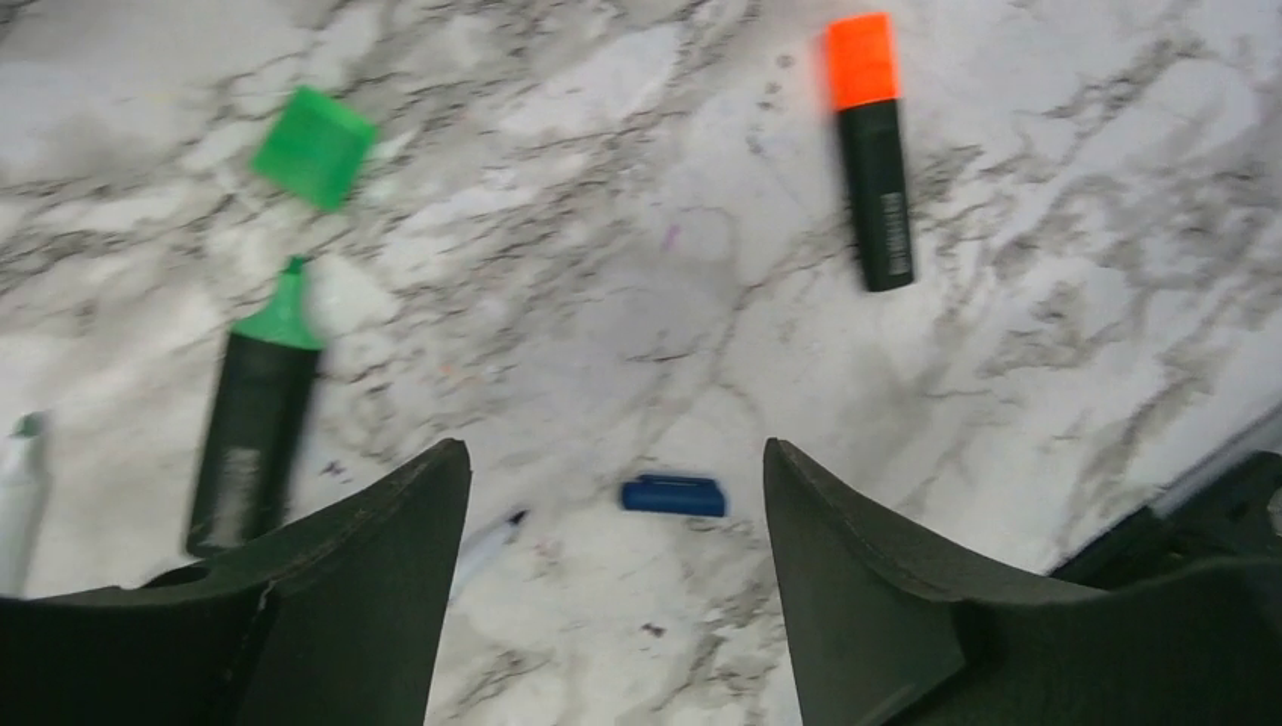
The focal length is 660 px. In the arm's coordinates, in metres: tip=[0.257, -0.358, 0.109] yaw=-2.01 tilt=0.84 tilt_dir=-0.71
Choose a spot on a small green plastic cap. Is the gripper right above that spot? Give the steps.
Small green plastic cap: pixel (318, 142)
Where the gripper would land: (549, 403)
Gap right in the image ≈ -0.073 m
Gap up in the image ≈ 0.084 m
Image right, in the arm's axes = (cos(yaw), sin(yaw)) = (cos(-2.01), sin(-2.01)) = (-0.425, -0.905)
Image up, in the arm's axes = (-sin(yaw), cos(yaw)) = (0.905, -0.425)
Move = gap right * image right + gap up * image up = -0.073 * (-0.425, -0.905) + 0.084 * (0.905, -0.425) = (0.107, 0.030) m
Target = tip + move = (0.257, -0.358) + (0.107, 0.030) = (0.364, -0.328) m
Distance to move = sqrt(0.107^2 + 0.030^2) = 0.111 m
Lined up (within 0.02 m)? 0.111 >= 0.02, so no
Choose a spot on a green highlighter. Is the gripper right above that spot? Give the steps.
Green highlighter: pixel (274, 348)
Where the gripper would land: (549, 403)
Gap right in the image ≈ -0.086 m
Gap up in the image ≈ 0.021 m
Image right, in the arm's axes = (cos(yaw), sin(yaw)) = (cos(-2.01), sin(-2.01)) = (-0.425, -0.905)
Image up, in the arm's axes = (-sin(yaw), cos(yaw)) = (0.905, -0.425)
Move = gap right * image right + gap up * image up = -0.086 * (-0.425, -0.905) + 0.021 * (0.905, -0.425) = (0.056, 0.069) m
Target = tip + move = (0.257, -0.358) + (0.056, 0.069) = (0.313, -0.289) m
Distance to move = sqrt(0.056^2 + 0.069^2) = 0.089 m
Lined up (within 0.02 m)? 0.089 >= 0.02, so no
